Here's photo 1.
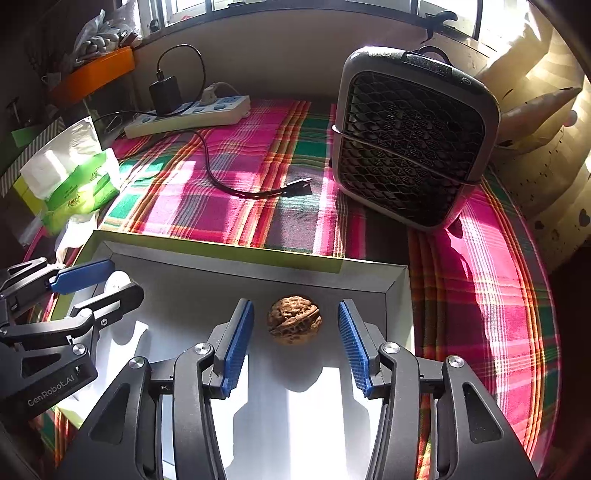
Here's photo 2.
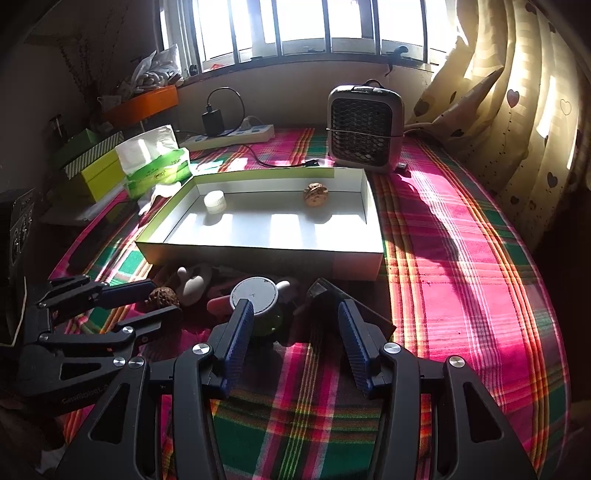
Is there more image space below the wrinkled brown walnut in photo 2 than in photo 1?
Yes
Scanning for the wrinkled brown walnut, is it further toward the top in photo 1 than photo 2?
No
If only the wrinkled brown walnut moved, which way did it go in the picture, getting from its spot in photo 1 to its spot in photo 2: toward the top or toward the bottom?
Toward the top
